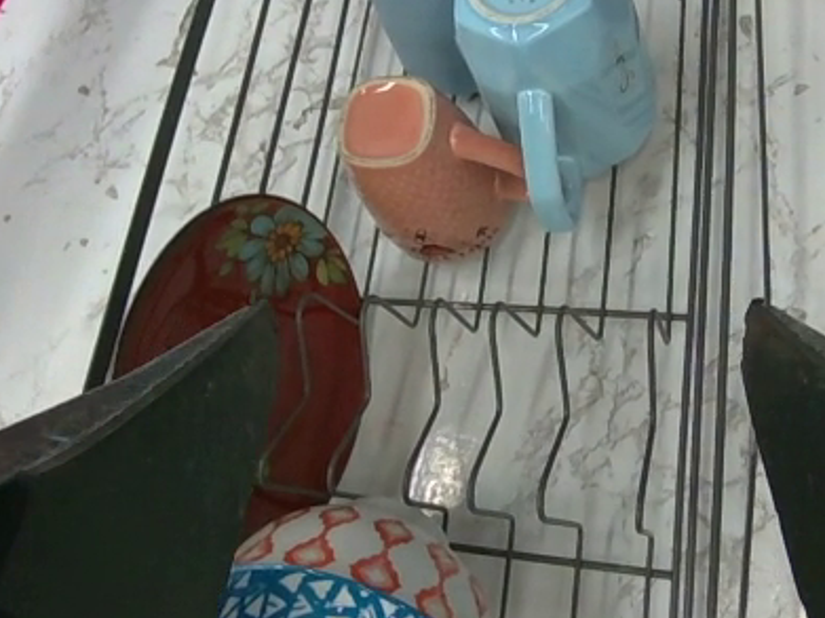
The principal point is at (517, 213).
I need the 3D location of the light-blue cup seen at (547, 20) in the camera's coordinate frame (x right, y down, z forward). What is it in cm?
=> (1.2, -7.4, 31.6)
How is the salmon-pink mug positioned relative to the gripper's fingertips? Answer with x, y, z in cm, where the camera axes are x right, y down, z forward.
=> (-3.1, -3.3, 20.4)
